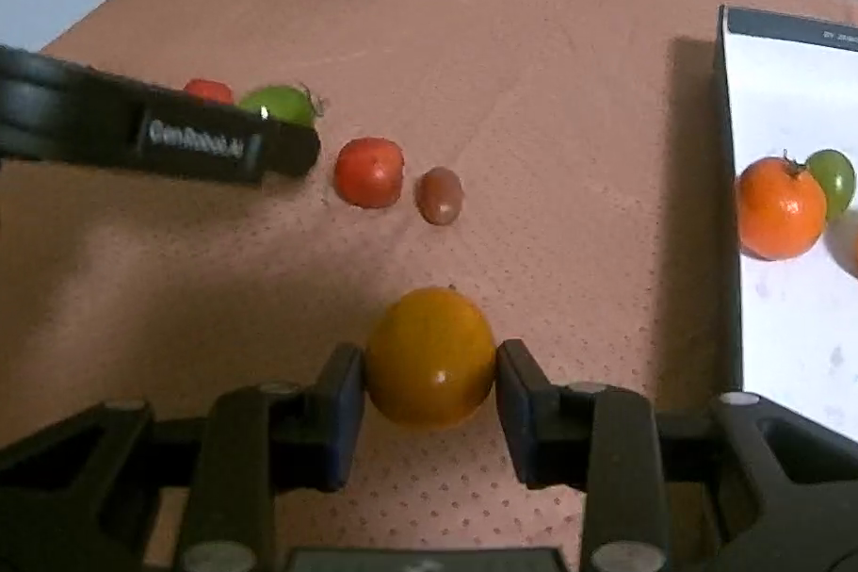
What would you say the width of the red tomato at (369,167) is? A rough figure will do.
3 cm

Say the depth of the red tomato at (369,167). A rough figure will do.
29 cm

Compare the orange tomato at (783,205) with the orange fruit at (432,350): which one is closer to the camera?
The orange fruit

